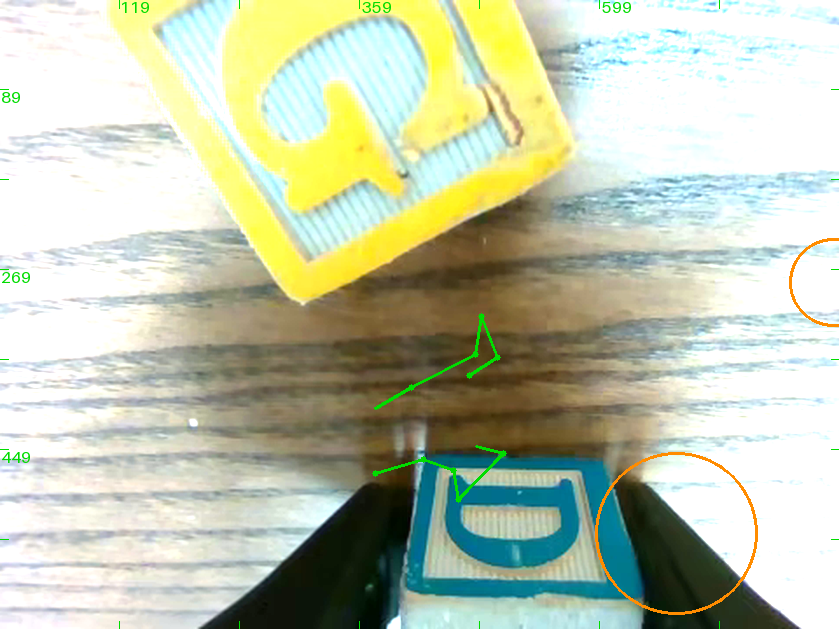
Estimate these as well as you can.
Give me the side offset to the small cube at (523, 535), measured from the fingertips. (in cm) right by 0.5
